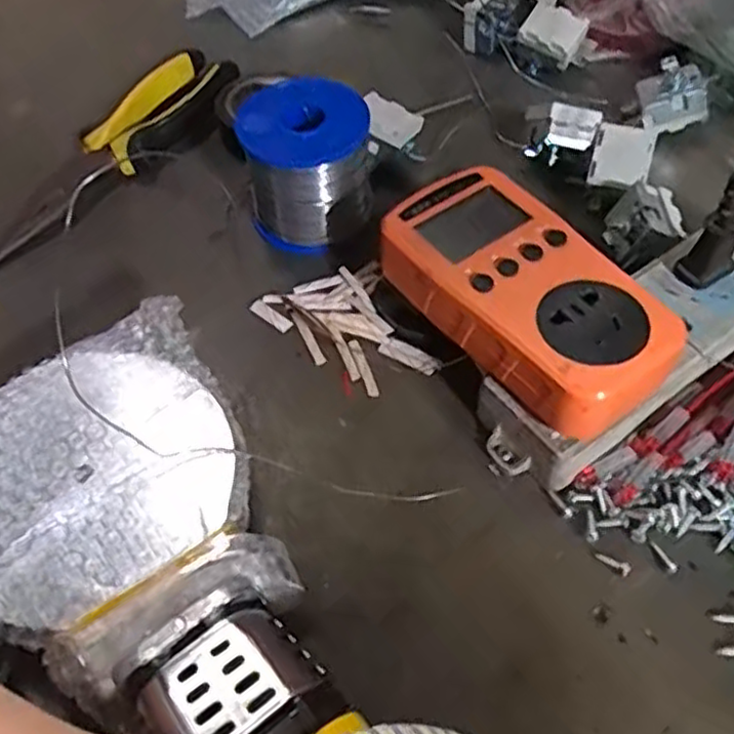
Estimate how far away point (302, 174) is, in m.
0.353
